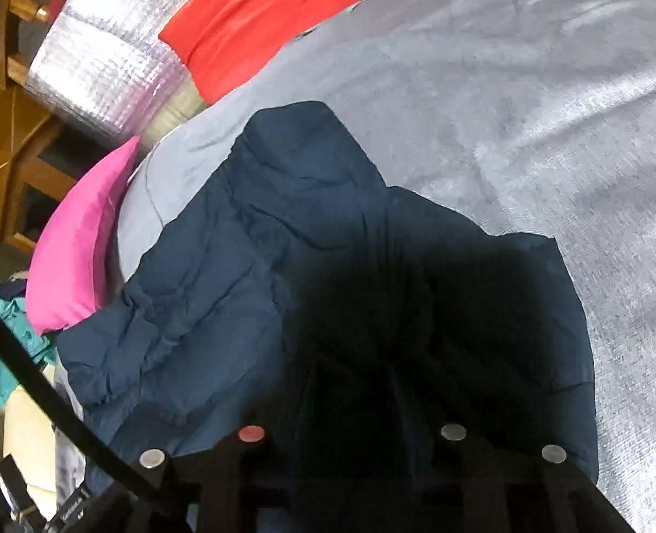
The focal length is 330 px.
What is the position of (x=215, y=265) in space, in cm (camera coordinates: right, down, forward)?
(-7.3, -0.1, 20.8)

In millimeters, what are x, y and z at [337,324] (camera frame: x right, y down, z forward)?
(4, 26, 150)

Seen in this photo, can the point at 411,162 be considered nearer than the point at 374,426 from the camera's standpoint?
No

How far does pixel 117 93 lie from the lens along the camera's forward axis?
2.398 ft

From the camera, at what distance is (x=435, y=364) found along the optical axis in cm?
11.7

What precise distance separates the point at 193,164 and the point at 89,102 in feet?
2.073

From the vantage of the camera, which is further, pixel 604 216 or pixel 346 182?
pixel 346 182

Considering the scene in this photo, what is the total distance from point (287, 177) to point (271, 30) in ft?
1.781

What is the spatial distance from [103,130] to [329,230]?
3.393 ft

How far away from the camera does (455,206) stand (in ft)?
0.546

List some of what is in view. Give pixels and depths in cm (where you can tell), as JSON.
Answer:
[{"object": "black cable", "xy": [18, 363]}, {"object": "jacket", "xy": [256, 249], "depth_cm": 19.9}]

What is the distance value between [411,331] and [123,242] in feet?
1.948

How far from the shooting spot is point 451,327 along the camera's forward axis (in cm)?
12.5

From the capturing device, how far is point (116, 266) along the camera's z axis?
0.554 m

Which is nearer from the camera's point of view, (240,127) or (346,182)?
(346,182)

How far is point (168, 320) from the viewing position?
0.719 ft

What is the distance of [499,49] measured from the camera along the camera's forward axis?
18.5 cm

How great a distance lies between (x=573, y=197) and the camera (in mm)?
123
